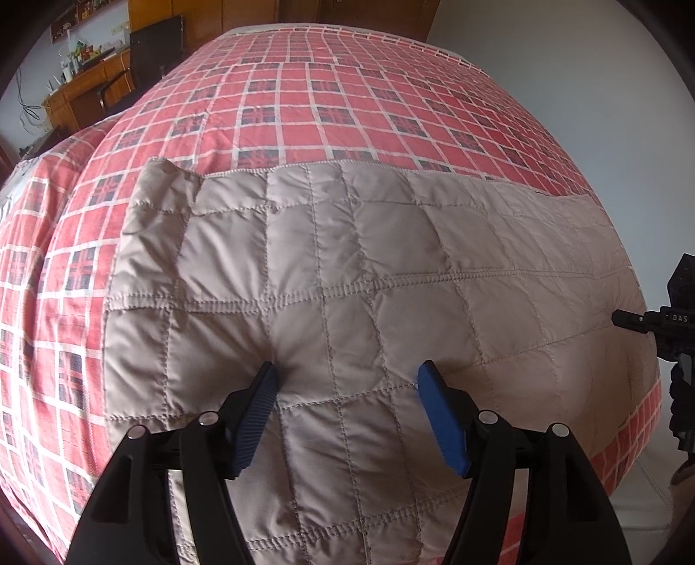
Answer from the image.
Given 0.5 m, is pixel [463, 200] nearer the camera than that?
Yes.
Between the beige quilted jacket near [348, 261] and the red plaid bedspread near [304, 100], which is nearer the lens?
beige quilted jacket
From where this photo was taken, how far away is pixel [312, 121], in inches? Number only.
10.0
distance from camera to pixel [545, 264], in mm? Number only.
164
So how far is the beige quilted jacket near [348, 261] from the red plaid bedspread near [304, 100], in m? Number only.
0.278
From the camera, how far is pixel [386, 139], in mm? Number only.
260
